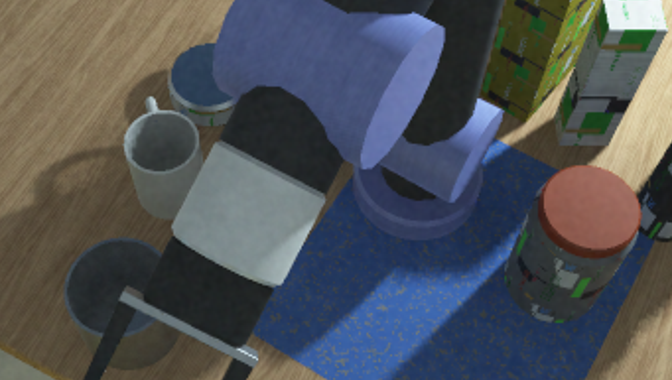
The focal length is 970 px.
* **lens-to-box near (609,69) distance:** 0.866 m.
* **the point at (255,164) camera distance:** 0.526 m.
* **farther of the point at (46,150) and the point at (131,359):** The point at (46,150).
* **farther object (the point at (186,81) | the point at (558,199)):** The point at (186,81).
